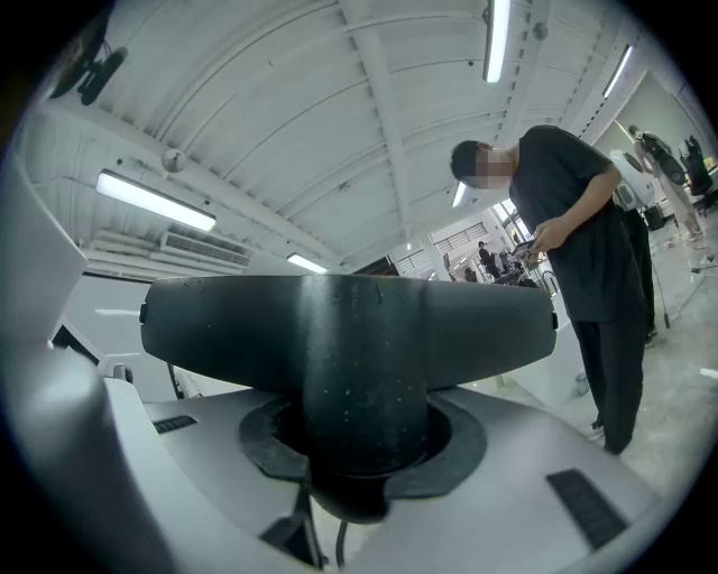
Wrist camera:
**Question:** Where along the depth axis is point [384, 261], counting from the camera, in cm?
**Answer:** 473.4 centimetres

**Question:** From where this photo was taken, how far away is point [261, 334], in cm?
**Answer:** 7.4 centimetres

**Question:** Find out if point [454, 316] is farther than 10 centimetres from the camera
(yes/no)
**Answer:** no

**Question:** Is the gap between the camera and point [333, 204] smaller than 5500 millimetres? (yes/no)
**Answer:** yes

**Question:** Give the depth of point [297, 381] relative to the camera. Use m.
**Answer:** 0.072 metres

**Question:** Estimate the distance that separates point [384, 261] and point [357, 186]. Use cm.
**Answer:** 276.0 centimetres

